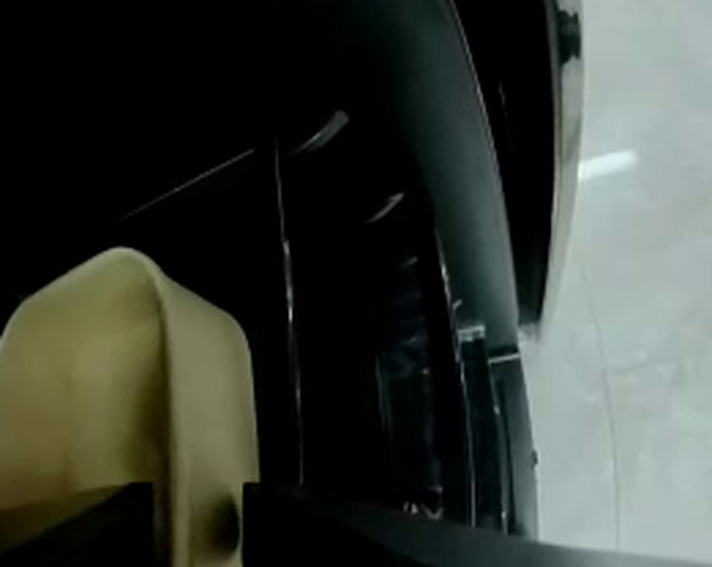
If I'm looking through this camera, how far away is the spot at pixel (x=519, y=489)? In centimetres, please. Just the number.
63.7
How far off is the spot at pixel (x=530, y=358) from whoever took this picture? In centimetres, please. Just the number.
72.1
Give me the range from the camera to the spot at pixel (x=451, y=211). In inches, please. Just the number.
9.4
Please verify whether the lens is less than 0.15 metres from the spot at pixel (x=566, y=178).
nope
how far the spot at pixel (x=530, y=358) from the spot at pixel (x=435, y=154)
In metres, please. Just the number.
0.621
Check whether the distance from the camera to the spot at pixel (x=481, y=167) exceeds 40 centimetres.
nope
